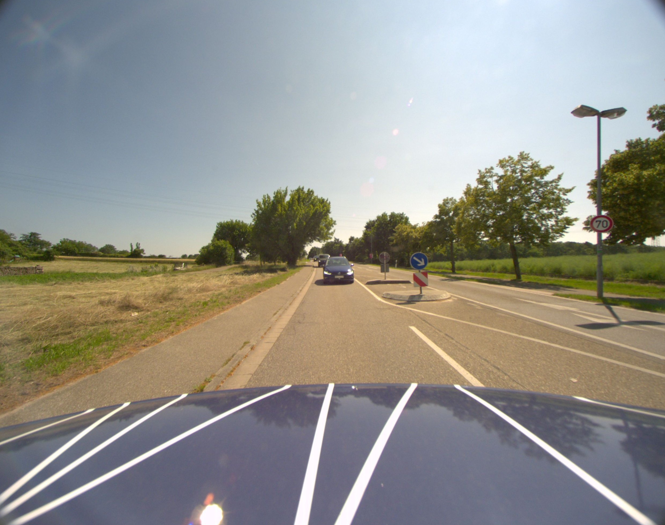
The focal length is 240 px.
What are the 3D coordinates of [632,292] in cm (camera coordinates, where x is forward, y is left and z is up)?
(1360, -1656, -164)

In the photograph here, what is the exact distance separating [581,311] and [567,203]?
11.7m

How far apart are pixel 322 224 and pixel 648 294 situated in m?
35.2

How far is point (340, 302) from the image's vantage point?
904cm

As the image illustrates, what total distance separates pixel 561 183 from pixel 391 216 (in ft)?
116

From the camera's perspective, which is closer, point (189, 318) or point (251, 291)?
point (189, 318)

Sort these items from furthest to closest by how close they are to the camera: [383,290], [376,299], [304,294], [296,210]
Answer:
[296,210] > [383,290] > [304,294] > [376,299]

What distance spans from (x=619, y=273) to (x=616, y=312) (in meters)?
16.5

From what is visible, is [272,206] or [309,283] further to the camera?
[272,206]

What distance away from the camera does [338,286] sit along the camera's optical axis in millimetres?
13726

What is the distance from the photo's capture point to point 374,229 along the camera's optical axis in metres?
53.0

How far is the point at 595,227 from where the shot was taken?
8.11 m

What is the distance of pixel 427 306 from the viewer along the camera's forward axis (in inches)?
313

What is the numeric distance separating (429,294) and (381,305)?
2132 mm

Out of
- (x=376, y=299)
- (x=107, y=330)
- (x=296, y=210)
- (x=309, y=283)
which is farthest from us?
(x=296, y=210)

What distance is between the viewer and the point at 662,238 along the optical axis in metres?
8.71

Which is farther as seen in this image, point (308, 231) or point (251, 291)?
point (308, 231)

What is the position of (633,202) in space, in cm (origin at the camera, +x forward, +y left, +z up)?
(794, -970, 192)

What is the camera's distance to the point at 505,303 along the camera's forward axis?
822 centimetres

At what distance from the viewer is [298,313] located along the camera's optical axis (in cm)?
745

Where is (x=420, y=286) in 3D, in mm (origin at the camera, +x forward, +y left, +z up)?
(8382, -2985, -807)

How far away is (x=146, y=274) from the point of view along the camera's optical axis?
37.7 m

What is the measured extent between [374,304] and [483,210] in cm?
1497
